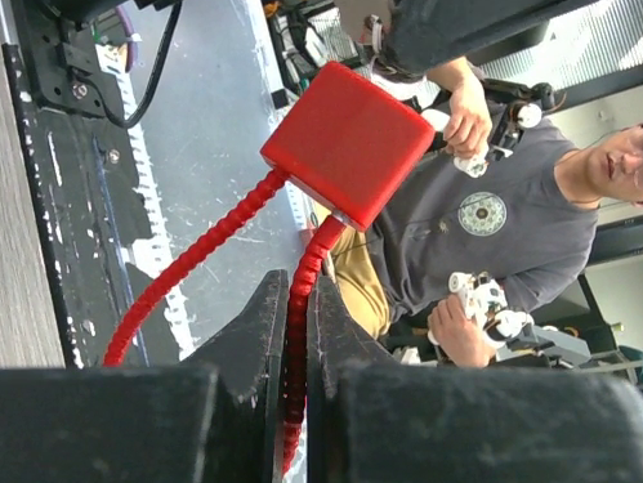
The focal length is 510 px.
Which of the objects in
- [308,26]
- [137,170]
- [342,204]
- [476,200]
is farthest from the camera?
[308,26]

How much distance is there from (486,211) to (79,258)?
948 mm

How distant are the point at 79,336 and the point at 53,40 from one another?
21.4 centimetres

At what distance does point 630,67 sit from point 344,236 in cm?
327.3

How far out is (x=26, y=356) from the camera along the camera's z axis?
0.928ft

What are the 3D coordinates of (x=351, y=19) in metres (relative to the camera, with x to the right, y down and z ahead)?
(0.008, -0.058, 0.131)

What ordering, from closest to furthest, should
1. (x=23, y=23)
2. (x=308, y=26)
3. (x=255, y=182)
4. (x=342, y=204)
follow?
1. (x=342, y=204)
2. (x=23, y=23)
3. (x=255, y=182)
4. (x=308, y=26)

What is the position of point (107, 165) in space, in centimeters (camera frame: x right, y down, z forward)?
(-16.9, -6.0, 38.9)

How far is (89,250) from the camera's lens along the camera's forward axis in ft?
1.149

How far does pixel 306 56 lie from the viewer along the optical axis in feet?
12.832

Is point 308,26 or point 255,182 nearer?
point 255,182

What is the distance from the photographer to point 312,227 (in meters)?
0.787

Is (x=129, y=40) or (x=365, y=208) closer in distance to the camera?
(x=365, y=208)

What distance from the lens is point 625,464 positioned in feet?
0.107

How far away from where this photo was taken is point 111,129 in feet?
1.319

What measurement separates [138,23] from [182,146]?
0.419 ft

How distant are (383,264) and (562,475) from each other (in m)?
1.129

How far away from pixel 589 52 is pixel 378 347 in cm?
404.4

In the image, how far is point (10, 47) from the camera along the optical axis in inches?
12.83

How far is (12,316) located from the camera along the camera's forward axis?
0.281 m

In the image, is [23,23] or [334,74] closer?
[334,74]

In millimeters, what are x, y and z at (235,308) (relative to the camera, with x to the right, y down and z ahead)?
(-89, 69, 521)

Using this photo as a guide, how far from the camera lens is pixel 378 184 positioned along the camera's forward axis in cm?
12.1
